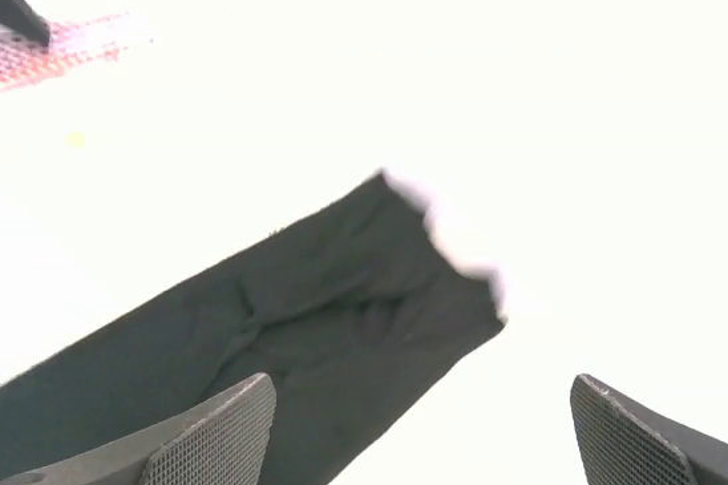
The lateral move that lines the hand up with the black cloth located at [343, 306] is 9.2 centimetres to the left.
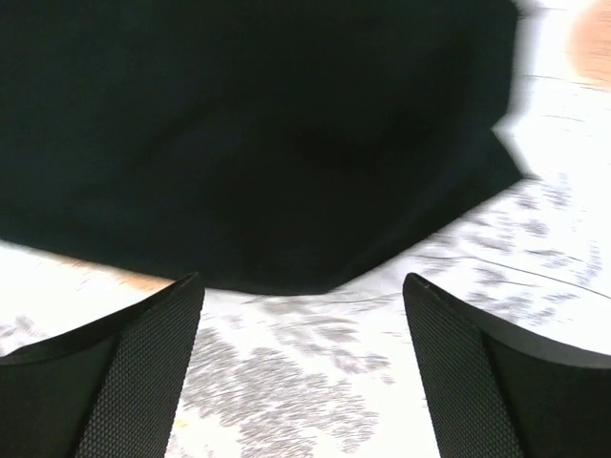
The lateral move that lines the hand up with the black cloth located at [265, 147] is 1.7 centimetres to the left.
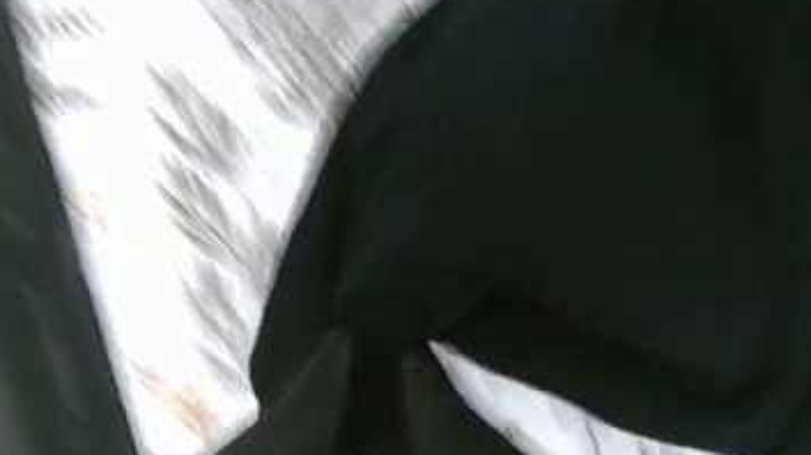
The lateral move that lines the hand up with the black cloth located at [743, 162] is 7.0 centimetres to the right.
